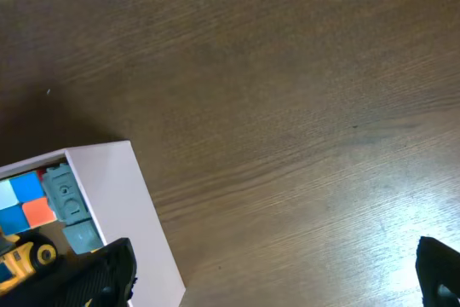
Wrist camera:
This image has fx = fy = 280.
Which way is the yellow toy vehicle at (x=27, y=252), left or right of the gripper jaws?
left

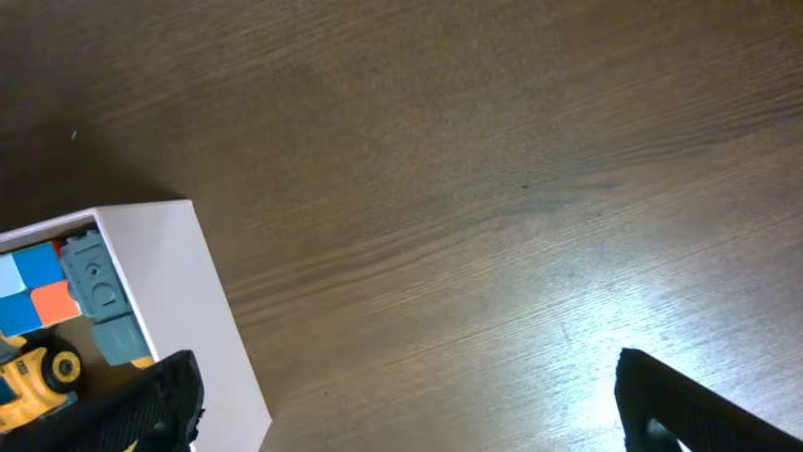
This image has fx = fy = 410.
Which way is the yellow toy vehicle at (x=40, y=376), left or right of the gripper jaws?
left

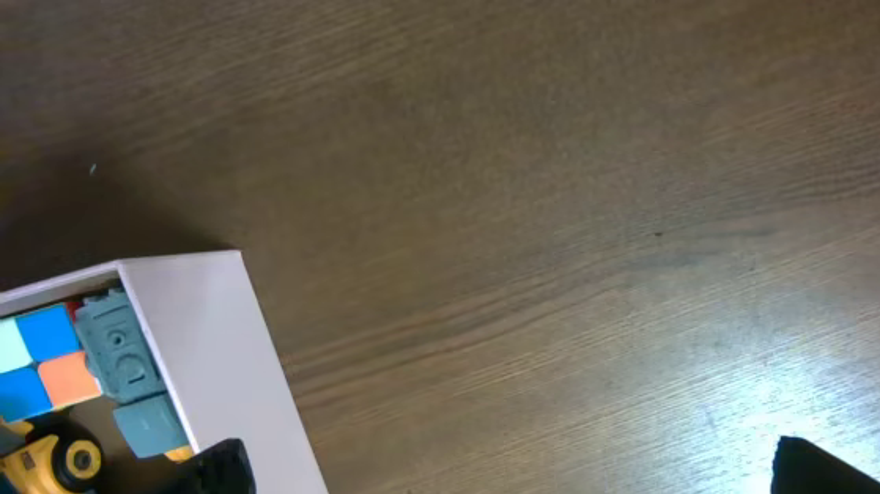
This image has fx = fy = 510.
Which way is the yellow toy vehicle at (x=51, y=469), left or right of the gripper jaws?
left

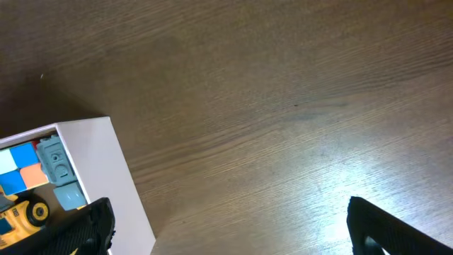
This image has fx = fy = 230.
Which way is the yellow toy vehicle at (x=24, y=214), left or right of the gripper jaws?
left

